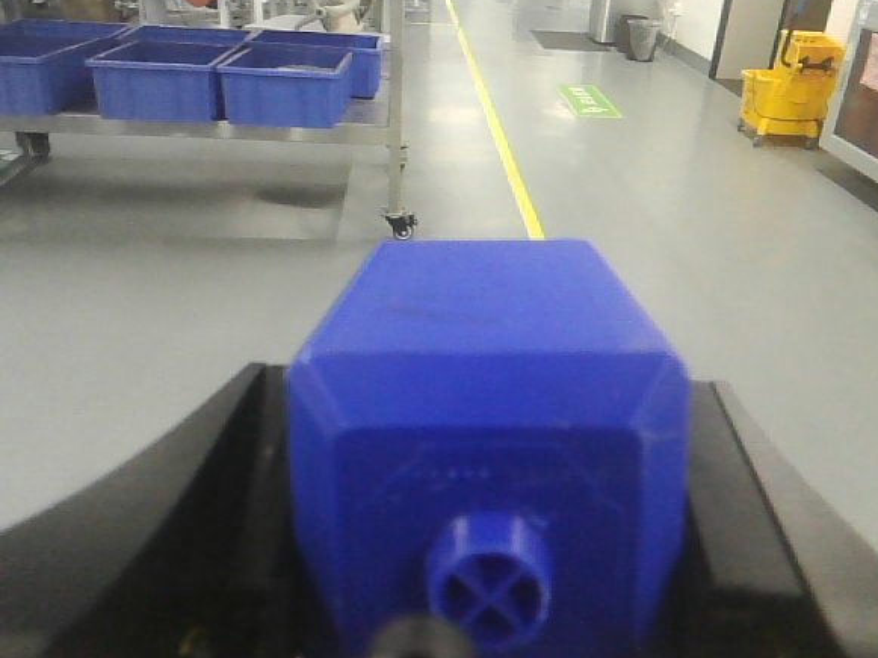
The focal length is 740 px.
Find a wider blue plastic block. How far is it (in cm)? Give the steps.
Position in the image: (488, 398)
Edges: (290, 450), (685, 450)
Span in the image = 685 - 290 = 395 px
True span ≈ 4.3 cm
Depth = focal length × true span / span in the image = 740 × 4.3 / 395 = 8.1 cm
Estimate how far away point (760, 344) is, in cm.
200.9
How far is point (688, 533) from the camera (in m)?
0.082
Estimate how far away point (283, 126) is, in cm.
217.1
